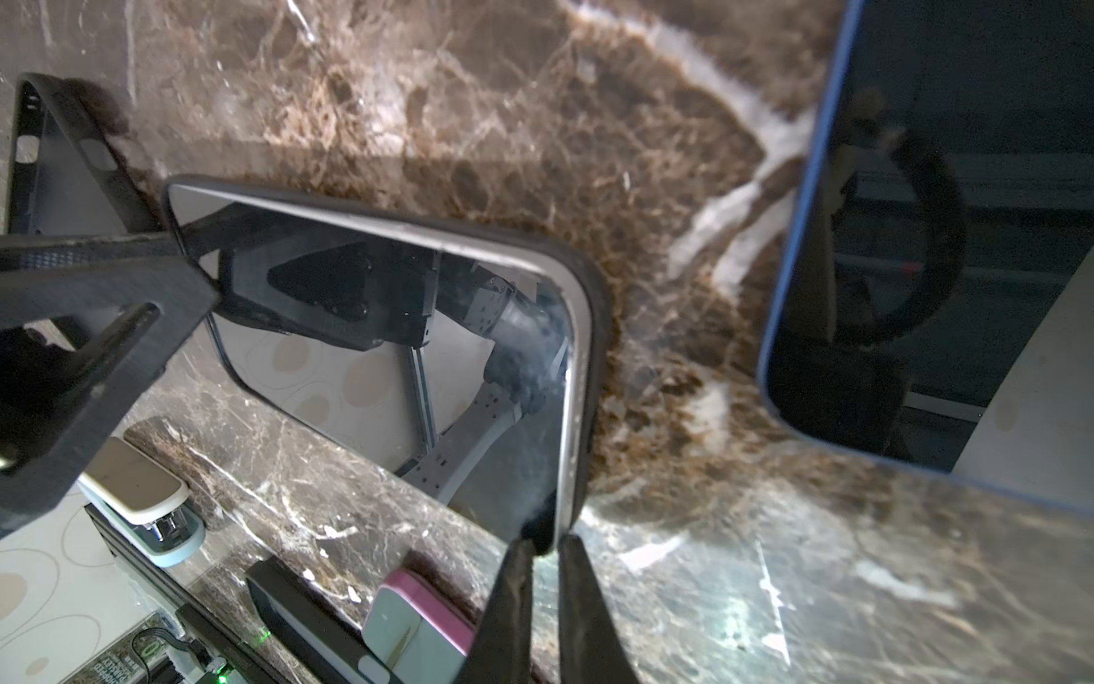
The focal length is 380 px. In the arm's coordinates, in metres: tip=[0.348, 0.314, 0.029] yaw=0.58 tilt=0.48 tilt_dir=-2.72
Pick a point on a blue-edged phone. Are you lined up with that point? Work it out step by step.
Blue-edged phone: pixel (929, 359)
Spot straight below the gripper: (548, 548)
Gap right in the picture ≈ 0.057 m
Gap up in the picture ≈ 0.060 m
Picture right, in the arm's axes = (cos(yaw), sin(yaw)) = (cos(0.58), sin(0.58)) = (0.836, 0.548)
Picture up, in the arm's axes = (-sin(yaw), cos(yaw)) = (-0.548, 0.836)
Move = gap right * picture right + gap up * picture up = 0.057 * (0.836, 0.548) + 0.060 * (-0.548, 0.836) = (0.015, 0.081) m
Target = tip + move = (0.348, 0.314) + (0.015, 0.081) = (0.363, 0.395) m
Length of the move = sqrt(0.015^2 + 0.081^2) = 0.082 m
Lined up (within 0.02 m)? 0.082 >= 0.02, so no
